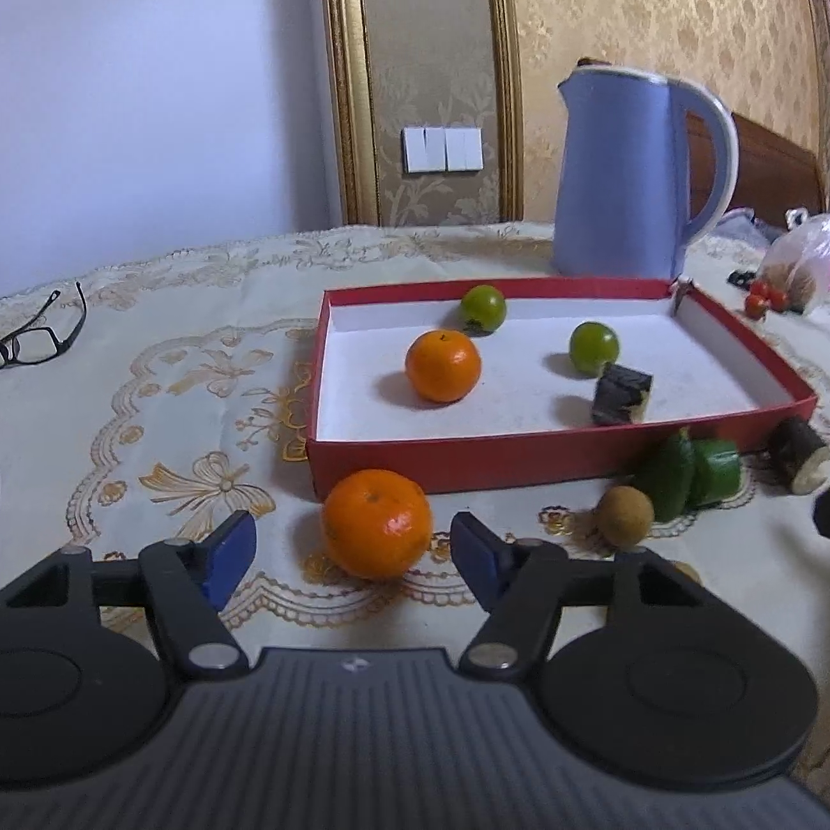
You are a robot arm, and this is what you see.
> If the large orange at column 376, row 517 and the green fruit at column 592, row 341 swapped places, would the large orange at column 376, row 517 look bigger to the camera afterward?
No.
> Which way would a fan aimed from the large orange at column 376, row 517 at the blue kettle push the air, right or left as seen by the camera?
Right.
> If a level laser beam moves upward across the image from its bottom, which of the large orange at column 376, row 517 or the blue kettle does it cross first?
The large orange.
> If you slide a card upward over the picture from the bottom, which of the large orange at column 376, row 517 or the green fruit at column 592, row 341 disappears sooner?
The large orange.
